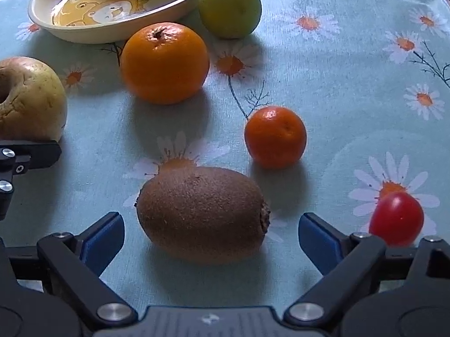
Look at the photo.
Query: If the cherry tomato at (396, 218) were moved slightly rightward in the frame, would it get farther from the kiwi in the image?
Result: yes
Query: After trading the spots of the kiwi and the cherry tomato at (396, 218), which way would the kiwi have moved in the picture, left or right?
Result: right
